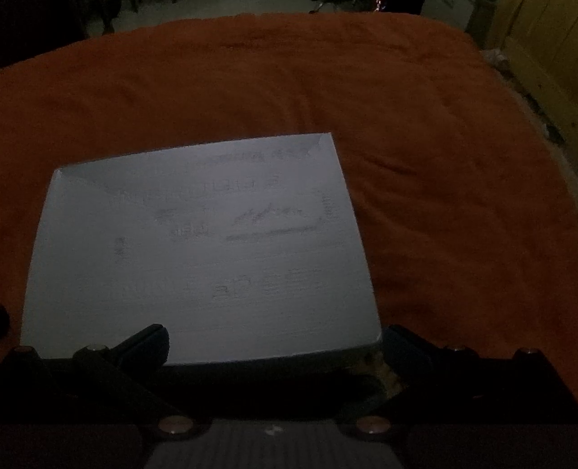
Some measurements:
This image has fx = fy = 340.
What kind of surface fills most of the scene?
Most of the scene is a soft, reddish-orange fabric covering, like a blanket on a bed.

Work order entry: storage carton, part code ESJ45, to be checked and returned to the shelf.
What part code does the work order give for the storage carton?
The work order gives the part code ESJ45.

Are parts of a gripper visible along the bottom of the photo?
Yes, dark gripper parts can be seen along the bottom edge.

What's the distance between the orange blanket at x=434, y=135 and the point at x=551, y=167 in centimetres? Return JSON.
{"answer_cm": 26.7}

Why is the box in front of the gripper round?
The box isn't round; it is rectangular.

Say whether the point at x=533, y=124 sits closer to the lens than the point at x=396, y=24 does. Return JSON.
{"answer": true}

